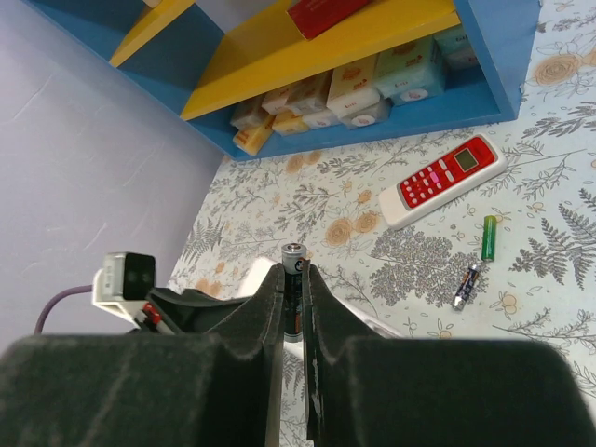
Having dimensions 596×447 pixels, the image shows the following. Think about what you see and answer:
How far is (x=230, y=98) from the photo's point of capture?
533 mm

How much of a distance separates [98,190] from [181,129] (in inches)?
8.25

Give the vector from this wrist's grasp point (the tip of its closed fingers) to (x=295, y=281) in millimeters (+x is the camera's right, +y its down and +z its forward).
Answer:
(0, 1, -15)

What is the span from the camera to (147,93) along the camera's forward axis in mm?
607

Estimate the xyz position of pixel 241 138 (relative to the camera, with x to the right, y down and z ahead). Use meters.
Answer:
(-0.106, -0.166, 0.682)

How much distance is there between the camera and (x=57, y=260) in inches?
23.50

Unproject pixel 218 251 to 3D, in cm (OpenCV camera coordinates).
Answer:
(-13.8, 4.2, 63.0)

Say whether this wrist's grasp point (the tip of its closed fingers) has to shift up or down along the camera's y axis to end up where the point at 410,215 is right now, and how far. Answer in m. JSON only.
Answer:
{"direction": "up", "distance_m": 0.032}

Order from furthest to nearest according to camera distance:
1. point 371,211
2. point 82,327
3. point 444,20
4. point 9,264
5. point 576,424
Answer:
1. point 82,327
2. point 9,264
3. point 371,211
4. point 444,20
5. point 576,424

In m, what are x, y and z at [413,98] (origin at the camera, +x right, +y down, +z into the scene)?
(0.145, -0.162, 0.457)

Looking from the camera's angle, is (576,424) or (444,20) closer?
(576,424)

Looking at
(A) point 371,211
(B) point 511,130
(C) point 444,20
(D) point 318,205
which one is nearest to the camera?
(C) point 444,20

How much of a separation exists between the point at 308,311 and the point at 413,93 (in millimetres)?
421

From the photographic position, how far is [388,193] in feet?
1.379

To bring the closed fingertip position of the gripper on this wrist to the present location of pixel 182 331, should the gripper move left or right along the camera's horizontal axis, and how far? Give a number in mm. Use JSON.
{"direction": "left", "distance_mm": 84}

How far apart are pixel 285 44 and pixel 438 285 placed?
1.193 feet

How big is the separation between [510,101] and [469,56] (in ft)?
0.298

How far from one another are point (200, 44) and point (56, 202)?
37.2cm

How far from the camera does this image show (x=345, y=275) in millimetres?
426

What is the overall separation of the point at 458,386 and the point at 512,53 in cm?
42.5

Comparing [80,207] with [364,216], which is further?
[80,207]

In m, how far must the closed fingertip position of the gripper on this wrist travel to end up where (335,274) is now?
0.294

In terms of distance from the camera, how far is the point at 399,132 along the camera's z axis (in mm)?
467

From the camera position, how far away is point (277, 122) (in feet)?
2.016

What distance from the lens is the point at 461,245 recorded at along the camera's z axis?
352 mm

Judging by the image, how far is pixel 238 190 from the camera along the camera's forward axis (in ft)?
2.235

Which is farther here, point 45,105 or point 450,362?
point 45,105
